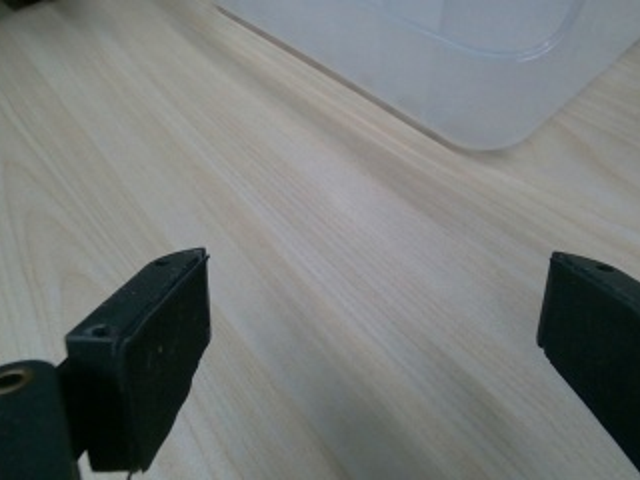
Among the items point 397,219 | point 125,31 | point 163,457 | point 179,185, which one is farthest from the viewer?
point 125,31

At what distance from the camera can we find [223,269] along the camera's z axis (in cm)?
15.9

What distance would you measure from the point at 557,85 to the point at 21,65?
28.1cm

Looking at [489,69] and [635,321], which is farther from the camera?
[489,69]

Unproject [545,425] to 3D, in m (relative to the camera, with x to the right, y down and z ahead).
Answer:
(0.062, 0.051, 0.117)

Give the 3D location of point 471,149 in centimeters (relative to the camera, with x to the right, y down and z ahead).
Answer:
(6.0, -3.6, 17.0)

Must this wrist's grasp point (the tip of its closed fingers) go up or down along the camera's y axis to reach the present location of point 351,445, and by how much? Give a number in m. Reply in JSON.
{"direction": "down", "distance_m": 0.049}

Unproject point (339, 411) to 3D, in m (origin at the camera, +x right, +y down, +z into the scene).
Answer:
(0.006, 0.050, 0.127)

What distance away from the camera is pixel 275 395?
13.2 cm

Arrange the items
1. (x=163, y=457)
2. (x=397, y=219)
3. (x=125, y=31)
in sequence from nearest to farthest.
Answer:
(x=163, y=457) → (x=397, y=219) → (x=125, y=31)

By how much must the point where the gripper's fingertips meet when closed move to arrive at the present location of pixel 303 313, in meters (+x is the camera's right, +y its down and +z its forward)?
(-0.017, 0.016, 0.033)

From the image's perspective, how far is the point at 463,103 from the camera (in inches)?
5.86

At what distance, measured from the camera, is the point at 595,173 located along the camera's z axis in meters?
0.158

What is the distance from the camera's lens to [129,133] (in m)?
0.208

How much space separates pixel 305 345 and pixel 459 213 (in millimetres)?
73

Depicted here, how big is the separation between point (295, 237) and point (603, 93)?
14.3 cm

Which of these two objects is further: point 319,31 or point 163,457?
point 319,31

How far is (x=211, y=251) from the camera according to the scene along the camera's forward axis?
0.164 m

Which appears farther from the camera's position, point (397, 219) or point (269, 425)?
point (397, 219)

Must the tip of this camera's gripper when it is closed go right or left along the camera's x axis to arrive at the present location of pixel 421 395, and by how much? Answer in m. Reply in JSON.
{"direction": "right", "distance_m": 0.018}

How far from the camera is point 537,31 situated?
0.126 meters

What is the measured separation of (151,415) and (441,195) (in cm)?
12.7

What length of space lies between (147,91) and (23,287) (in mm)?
112

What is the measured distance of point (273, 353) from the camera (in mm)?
139

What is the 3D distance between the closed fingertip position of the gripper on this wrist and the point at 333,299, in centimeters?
3.7

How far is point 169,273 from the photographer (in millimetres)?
81

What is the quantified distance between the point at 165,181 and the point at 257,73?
0.075 meters
